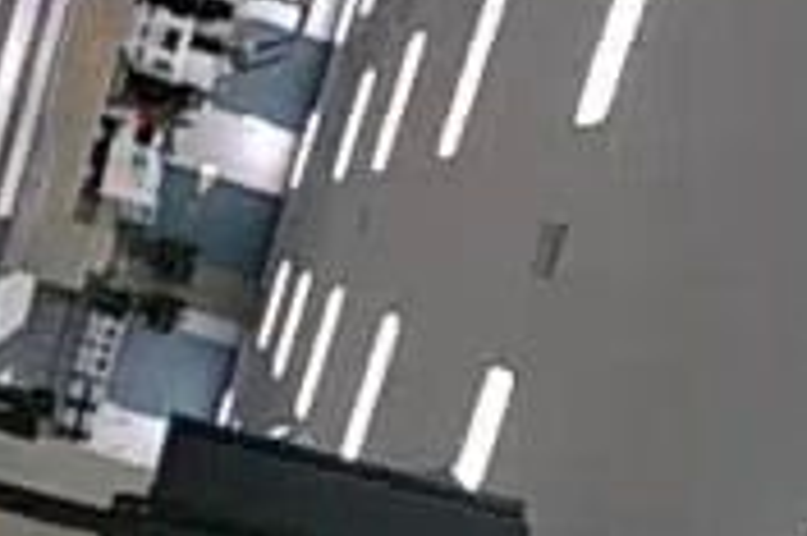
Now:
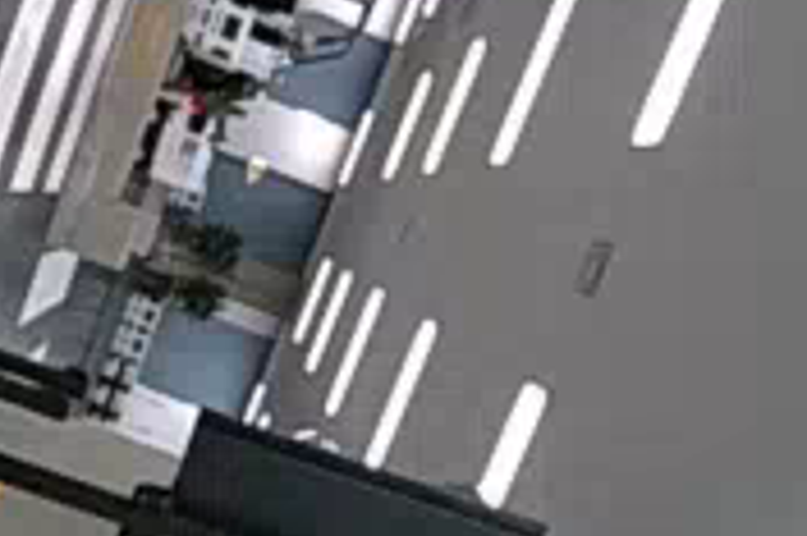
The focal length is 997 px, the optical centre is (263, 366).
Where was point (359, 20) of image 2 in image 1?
[298, 23]
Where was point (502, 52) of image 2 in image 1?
[441, 44]
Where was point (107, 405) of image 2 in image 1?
[76, 427]
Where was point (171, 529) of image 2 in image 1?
[152, 535]
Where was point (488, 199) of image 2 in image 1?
[439, 190]
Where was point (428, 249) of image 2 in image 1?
[384, 245]
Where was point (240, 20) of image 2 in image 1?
[180, 31]
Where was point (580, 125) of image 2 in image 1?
[521, 112]
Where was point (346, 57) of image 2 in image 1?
[287, 60]
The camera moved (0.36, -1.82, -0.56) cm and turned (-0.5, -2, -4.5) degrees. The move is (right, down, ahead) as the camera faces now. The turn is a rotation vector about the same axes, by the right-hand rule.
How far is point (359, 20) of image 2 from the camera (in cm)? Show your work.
In image 1: (298, 23)
Lens distortion: small
Corrected for the turn = (298, 23) rotated by (0.5, 2, 4.5) degrees = (360, 18)
Parallax in y = 18 − 20 = -2 px, too small to triangulate
Estimated depth ≈ 921.9 cm
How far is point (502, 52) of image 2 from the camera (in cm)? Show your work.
In image 1: (441, 44)
Lens distortion: small
Corrected for the turn = (441, 44) rotated by (0.5, 2, 4.5) degrees = (503, 48)
Parallax in y = 48 − 52 = -4 px, too small to triangulate
Estimated depth ≈ 681.0 cm
